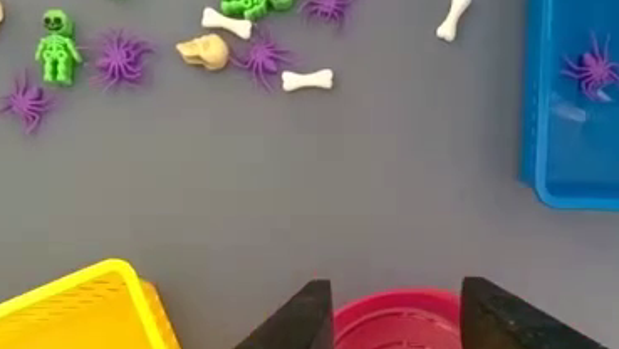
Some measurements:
What depth does the camera see the surface at x=151, y=74 at? 28.0 cm
Depth estimate for the surface at x=47, y=175, please. 27.8 cm
Camera distance of the surface at x=118, y=255? 27.2 cm
What is the depth value of the surface at x=348, y=190? 27.0 cm
Between the surface at x=47, y=175 and the surface at x=109, y=56, what's the distance? 6.6 cm
